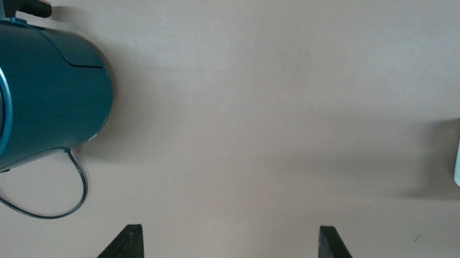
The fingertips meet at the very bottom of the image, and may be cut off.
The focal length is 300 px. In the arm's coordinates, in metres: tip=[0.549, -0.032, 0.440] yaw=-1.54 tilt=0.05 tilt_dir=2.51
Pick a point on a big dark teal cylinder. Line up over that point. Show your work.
Big dark teal cylinder: pixel (56, 83)
Spot straight below the gripper: (251, 135)
Error right in the picture ≈ -0.283 m
Error up in the picture ≈ 0.104 m
Picture right, in the arm's axes = (cos(yaw), sin(yaw)) = (cos(-1.54), sin(-1.54)) = (0.031, -1.000)
Picture up, in the arm's axes = (-sin(yaw), cos(yaw)) = (1.000, 0.031)
Move = error right × picture right + error up × picture up = -0.283 × (0.031, -1.000) + 0.104 × (1.000, 0.031) = (0.095, 0.286) m
Target = tip + move = (0.549, -0.032) + (0.095, 0.286) = (0.644, 0.254) m
Length of the move = √(0.095² + 0.286²) = 0.301 m
Lined up to begin with (within 0.02 m)? 0.301 ≥ 0.02, so no
